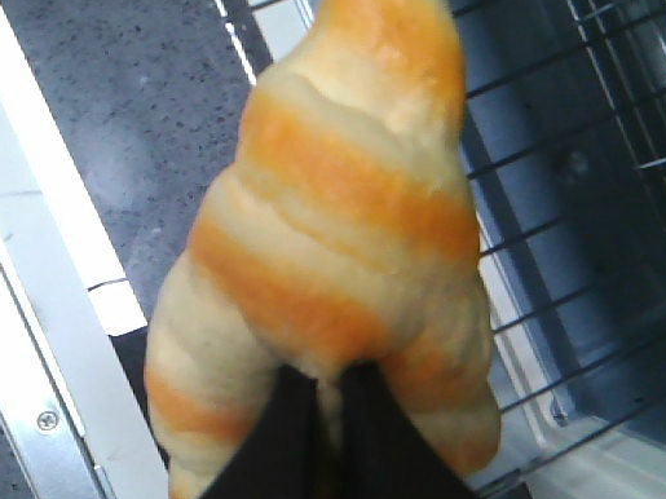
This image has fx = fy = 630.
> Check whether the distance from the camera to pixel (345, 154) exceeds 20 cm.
no
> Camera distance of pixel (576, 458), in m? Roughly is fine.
0.21 m
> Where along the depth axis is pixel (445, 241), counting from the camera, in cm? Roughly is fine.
11 cm
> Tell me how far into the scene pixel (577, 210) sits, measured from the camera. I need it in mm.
252 mm
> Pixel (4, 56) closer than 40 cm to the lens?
yes
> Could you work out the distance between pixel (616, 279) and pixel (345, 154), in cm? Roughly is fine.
19 cm
